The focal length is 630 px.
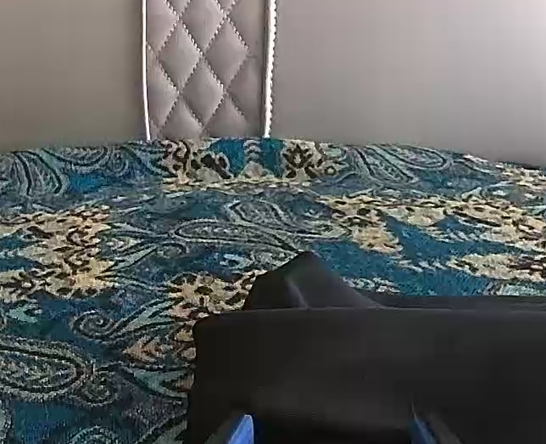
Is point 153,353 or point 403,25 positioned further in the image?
point 403,25

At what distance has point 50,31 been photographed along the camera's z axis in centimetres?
40.5

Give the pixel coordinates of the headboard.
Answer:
[425, 14]

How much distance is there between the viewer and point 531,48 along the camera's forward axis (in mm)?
441

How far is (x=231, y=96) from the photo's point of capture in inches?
16.67

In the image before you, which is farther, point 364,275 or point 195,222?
point 195,222

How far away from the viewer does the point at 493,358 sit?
15.7 centimetres

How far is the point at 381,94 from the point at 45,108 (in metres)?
0.234

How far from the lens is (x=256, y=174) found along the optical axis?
419 mm

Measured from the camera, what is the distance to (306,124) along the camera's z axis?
43.4 centimetres

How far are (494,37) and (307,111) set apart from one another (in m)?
0.152

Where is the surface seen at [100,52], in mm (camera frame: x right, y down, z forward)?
(-118, -116, 409)

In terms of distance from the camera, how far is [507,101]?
44.9 centimetres

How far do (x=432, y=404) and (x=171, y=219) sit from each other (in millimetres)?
206

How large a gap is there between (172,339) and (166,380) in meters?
0.025

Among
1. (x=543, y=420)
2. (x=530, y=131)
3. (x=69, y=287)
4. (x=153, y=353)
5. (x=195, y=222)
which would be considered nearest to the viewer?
(x=543, y=420)

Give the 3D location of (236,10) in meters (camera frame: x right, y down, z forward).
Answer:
(-0.026, -0.141, 0.407)

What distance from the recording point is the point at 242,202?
35.0 cm
